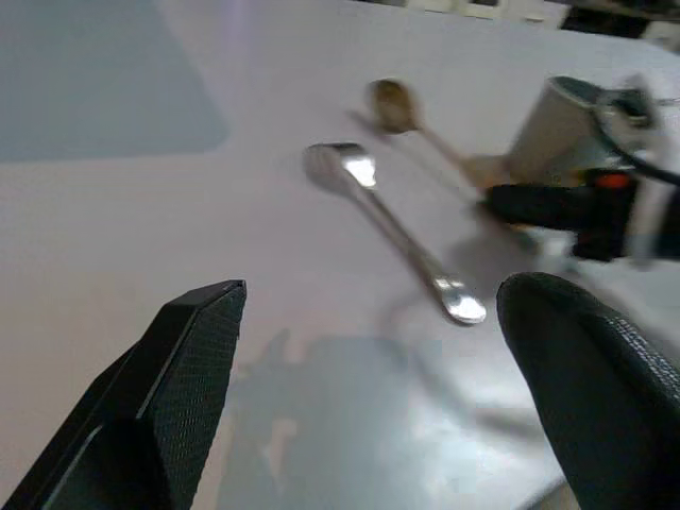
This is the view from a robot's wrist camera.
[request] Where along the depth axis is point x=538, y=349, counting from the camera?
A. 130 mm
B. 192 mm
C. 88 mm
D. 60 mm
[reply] C
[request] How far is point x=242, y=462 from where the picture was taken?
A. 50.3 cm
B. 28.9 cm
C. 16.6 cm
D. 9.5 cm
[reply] C
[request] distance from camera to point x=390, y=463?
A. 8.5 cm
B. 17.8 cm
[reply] B
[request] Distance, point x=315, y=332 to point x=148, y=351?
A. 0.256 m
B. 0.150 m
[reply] B
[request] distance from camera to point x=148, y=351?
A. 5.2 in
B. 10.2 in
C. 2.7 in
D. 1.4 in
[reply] C
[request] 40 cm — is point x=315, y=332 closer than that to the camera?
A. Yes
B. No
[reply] A
